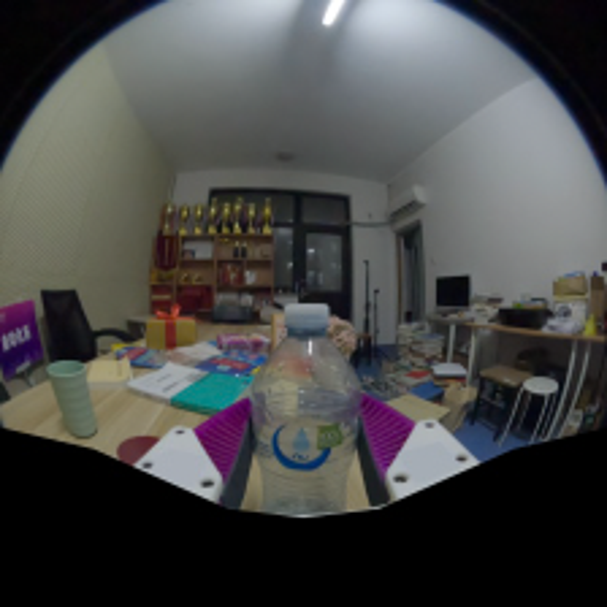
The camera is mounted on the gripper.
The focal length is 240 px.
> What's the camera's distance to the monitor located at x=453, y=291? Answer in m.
approximately 2.36 m
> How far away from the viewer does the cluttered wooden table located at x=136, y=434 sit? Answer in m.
approximately 0.25 m
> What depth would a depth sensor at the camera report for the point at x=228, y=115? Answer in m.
approximately 1.95 m
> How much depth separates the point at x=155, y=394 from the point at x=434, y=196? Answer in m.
approximately 2.21 m
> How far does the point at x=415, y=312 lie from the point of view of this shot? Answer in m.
approximately 3.56 m
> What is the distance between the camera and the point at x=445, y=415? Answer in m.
approximately 0.87 m
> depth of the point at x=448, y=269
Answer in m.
approximately 2.50 m
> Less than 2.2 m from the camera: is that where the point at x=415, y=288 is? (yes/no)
no
